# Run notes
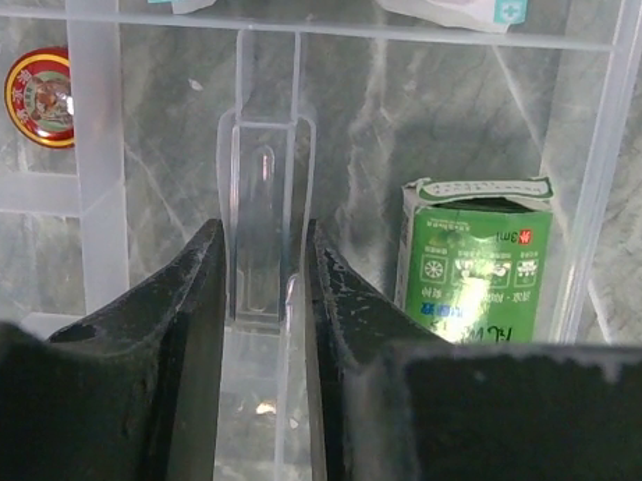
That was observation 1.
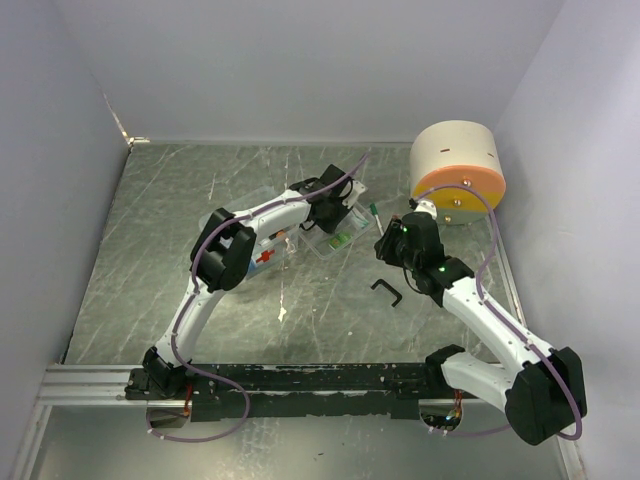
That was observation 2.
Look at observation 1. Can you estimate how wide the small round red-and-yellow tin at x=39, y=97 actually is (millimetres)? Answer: Around 18 mm across.
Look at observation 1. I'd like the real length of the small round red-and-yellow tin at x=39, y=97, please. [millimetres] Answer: I'd say 25 mm.
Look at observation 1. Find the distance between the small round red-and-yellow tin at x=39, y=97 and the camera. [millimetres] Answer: 141 mm or so.
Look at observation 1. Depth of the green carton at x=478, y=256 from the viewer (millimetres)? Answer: Its depth is about 129 mm.
